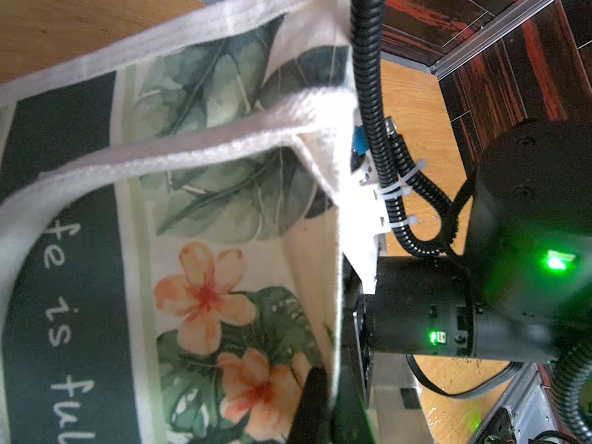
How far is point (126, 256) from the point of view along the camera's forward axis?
0.402 ft

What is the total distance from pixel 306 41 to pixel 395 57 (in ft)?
2.246

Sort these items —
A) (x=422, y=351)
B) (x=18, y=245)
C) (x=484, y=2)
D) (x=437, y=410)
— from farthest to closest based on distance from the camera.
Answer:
(x=484, y=2) → (x=437, y=410) → (x=422, y=351) → (x=18, y=245)

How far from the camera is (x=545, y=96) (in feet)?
1.895

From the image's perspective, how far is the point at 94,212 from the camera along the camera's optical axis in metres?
0.123

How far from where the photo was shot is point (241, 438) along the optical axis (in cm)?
10.5

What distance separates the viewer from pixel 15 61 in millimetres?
275

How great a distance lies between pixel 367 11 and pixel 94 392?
0.163 metres

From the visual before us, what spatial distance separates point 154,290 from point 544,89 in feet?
2.666

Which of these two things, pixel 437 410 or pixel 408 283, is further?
pixel 437 410

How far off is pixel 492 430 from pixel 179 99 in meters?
0.703

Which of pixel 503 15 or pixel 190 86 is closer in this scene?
pixel 190 86

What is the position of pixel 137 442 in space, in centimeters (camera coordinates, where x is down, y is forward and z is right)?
(8.1, 11.9, -6.2)

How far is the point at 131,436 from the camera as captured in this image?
0.120 meters

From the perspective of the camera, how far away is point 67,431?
0.128 metres

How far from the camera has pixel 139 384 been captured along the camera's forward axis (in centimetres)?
12.1

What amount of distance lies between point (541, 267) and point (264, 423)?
11.4cm

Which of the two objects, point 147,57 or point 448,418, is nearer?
point 147,57

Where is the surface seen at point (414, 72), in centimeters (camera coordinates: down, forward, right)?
(-35.2, 68.9, 30.0)

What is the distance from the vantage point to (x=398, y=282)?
6.29 inches

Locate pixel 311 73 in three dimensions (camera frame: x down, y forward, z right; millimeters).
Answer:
(-44, 89, 5)

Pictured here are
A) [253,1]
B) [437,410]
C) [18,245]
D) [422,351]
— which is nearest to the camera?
[253,1]

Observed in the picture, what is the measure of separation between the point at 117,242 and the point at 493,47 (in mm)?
855
